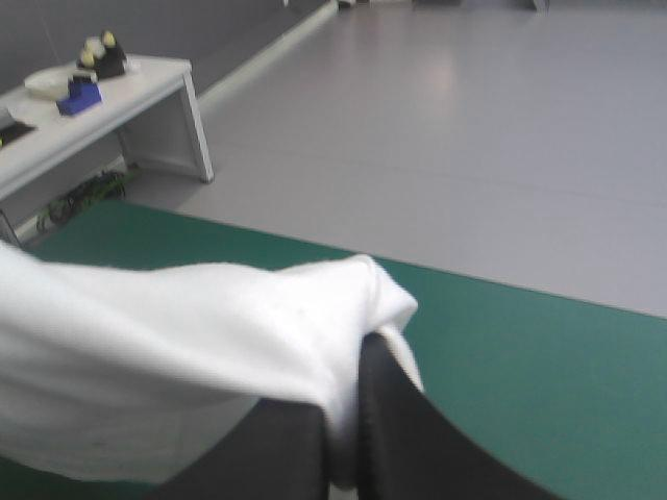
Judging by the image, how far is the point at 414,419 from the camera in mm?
79

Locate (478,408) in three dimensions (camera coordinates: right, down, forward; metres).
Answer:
(0.183, 0.230, 0.649)

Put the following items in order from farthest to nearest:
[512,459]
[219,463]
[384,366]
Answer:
[512,459] → [384,366] → [219,463]

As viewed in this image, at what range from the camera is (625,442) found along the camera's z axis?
60.4 centimetres

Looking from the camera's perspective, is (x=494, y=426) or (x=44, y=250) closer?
(x=494, y=426)

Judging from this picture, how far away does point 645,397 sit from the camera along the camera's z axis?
649mm

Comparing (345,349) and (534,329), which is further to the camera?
(534,329)

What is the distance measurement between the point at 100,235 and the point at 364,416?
0.994m

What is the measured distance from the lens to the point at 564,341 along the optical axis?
72.9 centimetres

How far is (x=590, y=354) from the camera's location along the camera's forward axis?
70.7cm

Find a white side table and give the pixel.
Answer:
(107, 97)

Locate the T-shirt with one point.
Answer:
[156,345]

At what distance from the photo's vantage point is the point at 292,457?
0.068m

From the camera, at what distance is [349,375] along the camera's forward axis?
0.099 m

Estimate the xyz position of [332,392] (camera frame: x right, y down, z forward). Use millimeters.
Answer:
(0, 30, 94)

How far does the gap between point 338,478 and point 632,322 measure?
781 millimetres

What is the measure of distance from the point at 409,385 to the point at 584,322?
0.759m

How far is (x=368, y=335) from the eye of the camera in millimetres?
112

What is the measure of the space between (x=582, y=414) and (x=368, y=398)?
659 mm
